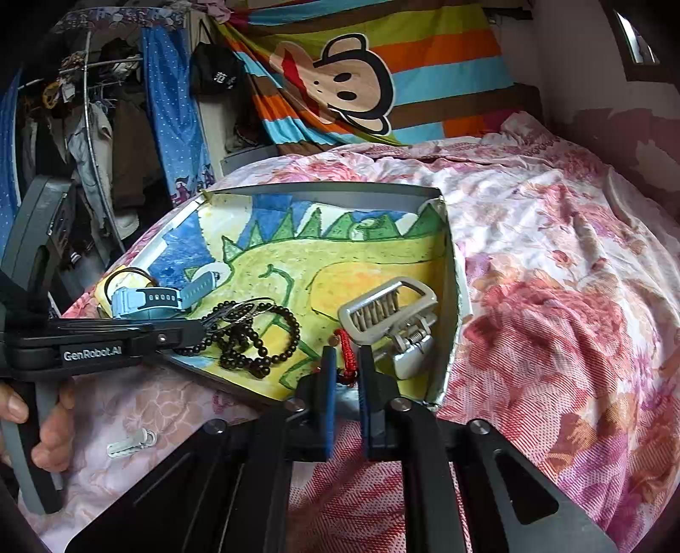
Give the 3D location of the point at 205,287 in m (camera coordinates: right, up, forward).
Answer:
(-0.118, -0.001, 0.203)

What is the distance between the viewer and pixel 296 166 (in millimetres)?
491

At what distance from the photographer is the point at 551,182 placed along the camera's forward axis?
485 mm

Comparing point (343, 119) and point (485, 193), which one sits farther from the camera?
point (343, 119)

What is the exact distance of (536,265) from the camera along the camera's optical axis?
8.42 inches

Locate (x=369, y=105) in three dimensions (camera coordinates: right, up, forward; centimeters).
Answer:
(15.2, 99.0, 117.4)

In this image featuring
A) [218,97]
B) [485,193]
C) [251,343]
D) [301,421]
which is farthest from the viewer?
[218,97]

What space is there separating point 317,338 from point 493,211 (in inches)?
13.69

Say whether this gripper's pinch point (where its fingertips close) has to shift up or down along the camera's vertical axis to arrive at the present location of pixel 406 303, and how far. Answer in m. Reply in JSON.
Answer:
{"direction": "up", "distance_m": 0.024}

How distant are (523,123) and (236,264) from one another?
1.434 meters

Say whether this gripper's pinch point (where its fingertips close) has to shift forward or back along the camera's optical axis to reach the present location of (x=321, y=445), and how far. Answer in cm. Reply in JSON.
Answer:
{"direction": "back", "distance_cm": 6.7}

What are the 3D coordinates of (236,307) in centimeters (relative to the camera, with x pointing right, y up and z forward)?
(-8.9, -1.8, 20.9)

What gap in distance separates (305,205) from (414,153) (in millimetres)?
900

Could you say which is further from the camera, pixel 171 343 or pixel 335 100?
pixel 335 100

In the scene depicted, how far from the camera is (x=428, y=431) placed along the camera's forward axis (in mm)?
61

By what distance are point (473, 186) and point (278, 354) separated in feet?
1.753

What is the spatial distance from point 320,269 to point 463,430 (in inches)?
7.60

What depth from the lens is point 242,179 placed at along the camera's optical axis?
0.486 m

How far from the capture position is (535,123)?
0.852 m

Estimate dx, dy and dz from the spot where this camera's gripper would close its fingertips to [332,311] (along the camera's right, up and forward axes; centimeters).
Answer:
(-0.8, 1.8, 7.3)

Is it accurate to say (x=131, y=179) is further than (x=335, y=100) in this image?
No

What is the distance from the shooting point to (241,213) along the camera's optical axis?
343mm

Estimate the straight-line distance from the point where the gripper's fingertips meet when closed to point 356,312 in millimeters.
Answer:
40

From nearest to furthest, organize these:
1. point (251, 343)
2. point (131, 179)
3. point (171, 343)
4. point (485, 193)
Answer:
point (171, 343) < point (251, 343) < point (485, 193) < point (131, 179)

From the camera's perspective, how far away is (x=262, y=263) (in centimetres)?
25.7

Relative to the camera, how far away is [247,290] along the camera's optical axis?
0.231 m

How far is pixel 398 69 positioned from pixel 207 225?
140.0 cm
